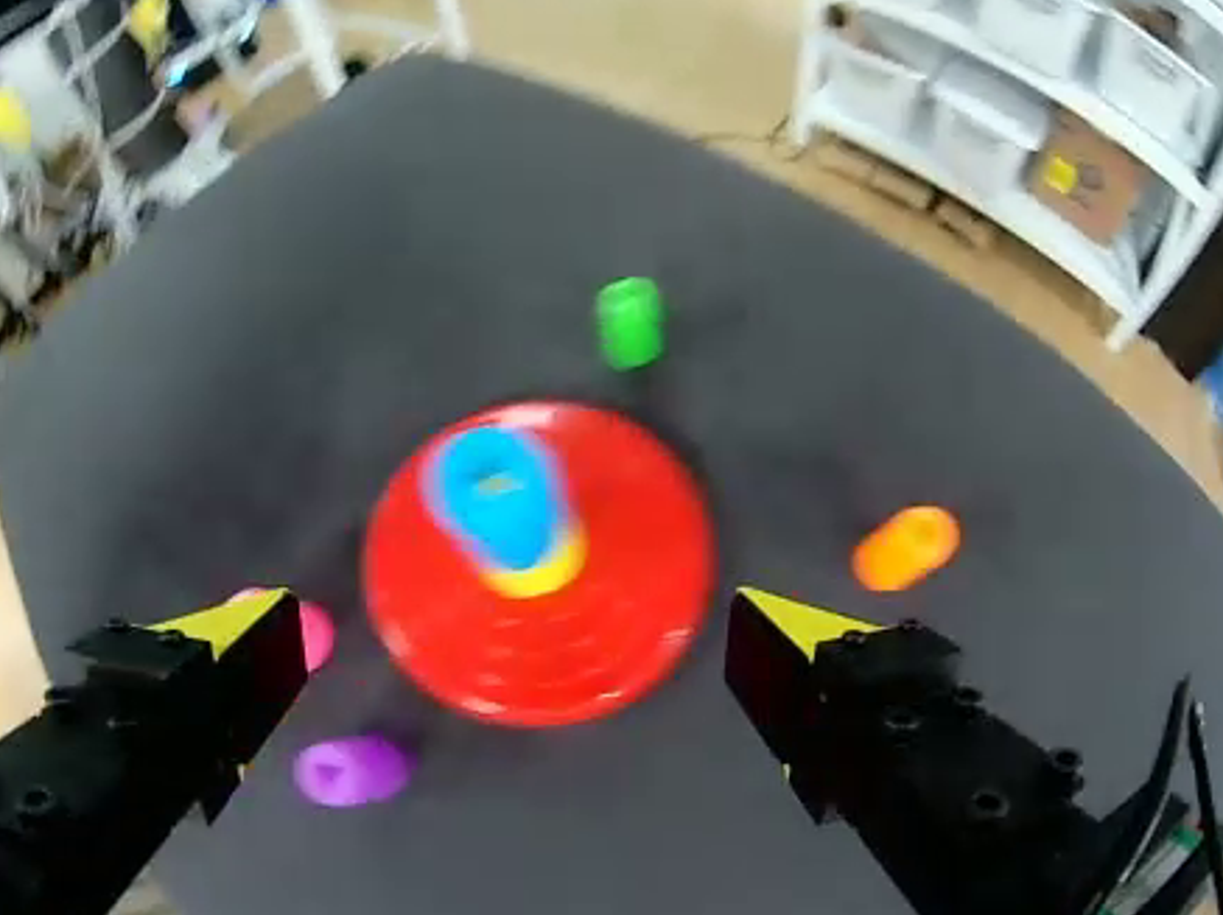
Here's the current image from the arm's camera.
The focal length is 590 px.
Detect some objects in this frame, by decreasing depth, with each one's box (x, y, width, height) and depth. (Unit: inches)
1. clear plastic bin: [826, 39, 100, 95]; 46.4 in
2. clear plastic bin: [932, 62, 117, 134]; 37.7 in
3. green plastic cylinder: [596, 277, 67, 92]; 12.4 in
4. pink plastic cylinder: [227, 588, 109, 84]; 11.2 in
5. red round plate: [364, 403, 350, 325]; 9.9 in
6. orange plastic cylinder: [851, 506, 109, 87]; 8.9 in
7. purple plastic cylinder: [294, 736, 117, 73]; 8.3 in

